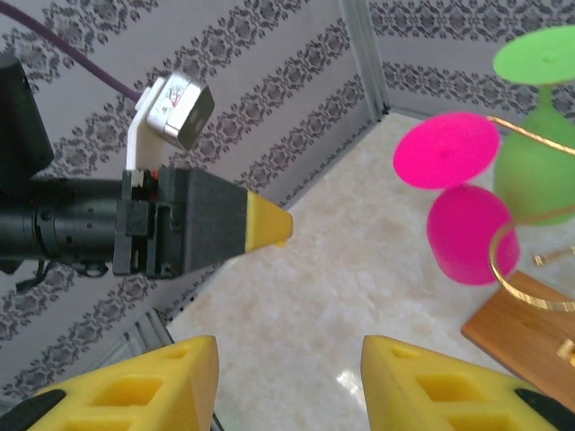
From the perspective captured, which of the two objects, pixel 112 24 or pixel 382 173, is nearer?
pixel 112 24

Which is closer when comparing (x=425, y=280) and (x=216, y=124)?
(x=425, y=280)

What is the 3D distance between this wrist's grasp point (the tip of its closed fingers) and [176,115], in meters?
0.17

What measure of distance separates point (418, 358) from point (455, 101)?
2.568ft

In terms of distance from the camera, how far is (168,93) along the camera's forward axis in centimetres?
21.9

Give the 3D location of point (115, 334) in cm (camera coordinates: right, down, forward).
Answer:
(-36.2, 24.2, 73.7)

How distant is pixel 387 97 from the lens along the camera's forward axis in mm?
876

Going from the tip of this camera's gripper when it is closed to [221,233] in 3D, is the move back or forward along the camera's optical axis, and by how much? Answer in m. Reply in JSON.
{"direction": "forward", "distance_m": 0.102}

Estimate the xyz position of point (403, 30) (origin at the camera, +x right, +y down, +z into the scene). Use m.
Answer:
(0.233, -0.380, 0.703)

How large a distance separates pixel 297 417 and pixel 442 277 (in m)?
0.30

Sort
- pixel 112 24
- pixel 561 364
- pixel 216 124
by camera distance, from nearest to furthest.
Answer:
pixel 561 364 → pixel 112 24 → pixel 216 124

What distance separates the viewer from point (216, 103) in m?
0.66

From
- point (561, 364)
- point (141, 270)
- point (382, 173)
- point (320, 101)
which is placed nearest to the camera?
point (141, 270)

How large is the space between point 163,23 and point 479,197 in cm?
52.3

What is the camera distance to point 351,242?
661 mm

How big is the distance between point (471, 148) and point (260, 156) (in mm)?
555

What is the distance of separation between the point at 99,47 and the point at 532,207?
23.43 inches

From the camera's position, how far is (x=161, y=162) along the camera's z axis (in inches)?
9.41

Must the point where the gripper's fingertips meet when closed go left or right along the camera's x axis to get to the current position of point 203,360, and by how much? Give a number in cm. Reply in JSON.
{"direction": "left", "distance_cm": 2.0}

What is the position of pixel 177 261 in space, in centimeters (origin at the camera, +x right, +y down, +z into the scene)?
(-6.2, 2.4, 19.8)

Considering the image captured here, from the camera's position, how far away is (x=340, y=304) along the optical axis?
1.938 feet

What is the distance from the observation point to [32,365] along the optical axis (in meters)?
0.66

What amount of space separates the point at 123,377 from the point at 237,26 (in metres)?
0.67

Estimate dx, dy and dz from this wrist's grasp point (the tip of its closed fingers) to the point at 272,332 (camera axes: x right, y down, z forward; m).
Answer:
(-0.027, 0.160, 0.516)

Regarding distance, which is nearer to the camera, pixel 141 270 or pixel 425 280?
pixel 141 270

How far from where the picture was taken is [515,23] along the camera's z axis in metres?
0.54

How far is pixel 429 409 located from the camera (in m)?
0.06
